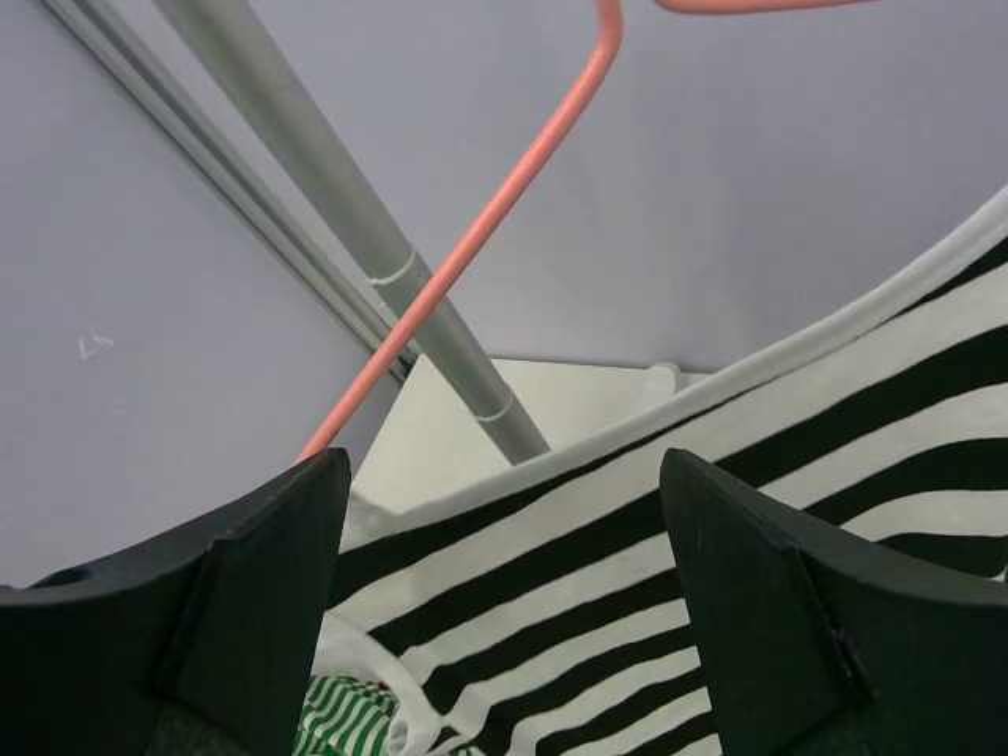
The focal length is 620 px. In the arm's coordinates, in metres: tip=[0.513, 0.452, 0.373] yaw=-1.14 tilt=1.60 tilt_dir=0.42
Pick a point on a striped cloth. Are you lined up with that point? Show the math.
Striped cloth: at (523, 594)
Going straight down, the gripper lands at: (569, 544)
Gap right in the picture ≈ -0.022 m
Gap up in the picture ≈ -0.005 m
Picture right, in the arm's axes = (cos(yaw), sin(yaw)) = (cos(-1.14), sin(-1.14)) = (0.418, -0.909)
Picture up, in the arm's axes = (-sin(yaw), cos(yaw)) = (0.909, 0.418)
Move = gap right · picture right + gap up · picture up = -0.022 · (0.418, -0.909) + (-0.005) · (0.909, 0.418) = (-0.014, 0.018) m
Goal = tip + move = (0.513, 0.452) + (-0.014, 0.018) = (0.499, 0.470) m
Distance to move = √((-0.014)² + 0.018²) = 0.023 m
Lined up (within 0.02 m)? 0.023 ≥ 0.02, so no
